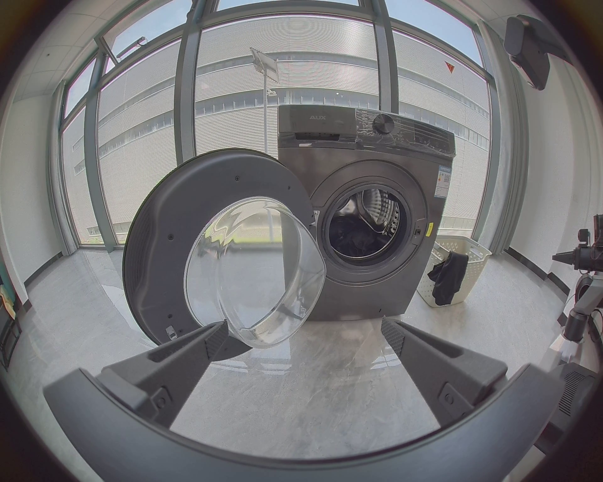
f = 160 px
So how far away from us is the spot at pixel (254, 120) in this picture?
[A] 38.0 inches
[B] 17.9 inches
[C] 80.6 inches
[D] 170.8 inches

A

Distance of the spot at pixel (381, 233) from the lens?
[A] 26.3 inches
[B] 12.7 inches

A

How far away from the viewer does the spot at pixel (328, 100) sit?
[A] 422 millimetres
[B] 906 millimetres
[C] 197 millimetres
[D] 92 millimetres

B

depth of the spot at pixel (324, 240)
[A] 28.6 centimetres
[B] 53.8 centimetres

B

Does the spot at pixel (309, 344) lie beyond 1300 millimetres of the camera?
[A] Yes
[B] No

B

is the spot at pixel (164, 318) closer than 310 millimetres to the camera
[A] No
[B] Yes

B

